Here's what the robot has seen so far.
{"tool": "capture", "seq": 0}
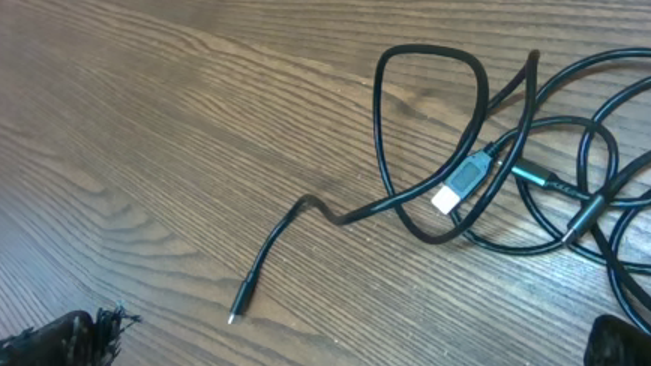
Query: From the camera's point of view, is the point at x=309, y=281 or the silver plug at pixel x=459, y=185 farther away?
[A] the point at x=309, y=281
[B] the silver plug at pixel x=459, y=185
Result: [A]
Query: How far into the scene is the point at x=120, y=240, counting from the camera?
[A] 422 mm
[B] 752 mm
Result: [A]
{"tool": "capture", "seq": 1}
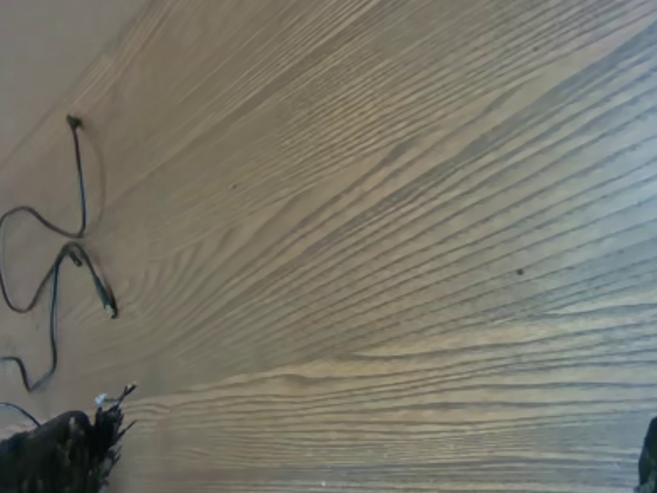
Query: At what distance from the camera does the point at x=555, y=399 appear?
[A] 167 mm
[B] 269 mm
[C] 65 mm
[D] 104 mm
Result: [B]
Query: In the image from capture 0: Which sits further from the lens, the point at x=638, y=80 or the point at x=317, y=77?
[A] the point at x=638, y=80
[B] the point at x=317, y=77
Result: [B]
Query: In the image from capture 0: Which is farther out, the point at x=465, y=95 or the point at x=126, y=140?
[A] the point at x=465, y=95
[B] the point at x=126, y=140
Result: [B]
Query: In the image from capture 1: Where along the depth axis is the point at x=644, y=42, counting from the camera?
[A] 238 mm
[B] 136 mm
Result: [A]
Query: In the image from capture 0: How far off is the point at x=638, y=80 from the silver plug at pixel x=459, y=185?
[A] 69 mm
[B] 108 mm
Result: [B]
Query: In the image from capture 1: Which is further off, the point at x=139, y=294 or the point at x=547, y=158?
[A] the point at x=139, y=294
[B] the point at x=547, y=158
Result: [A]
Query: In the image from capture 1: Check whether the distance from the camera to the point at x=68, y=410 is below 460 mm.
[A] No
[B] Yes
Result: [A]
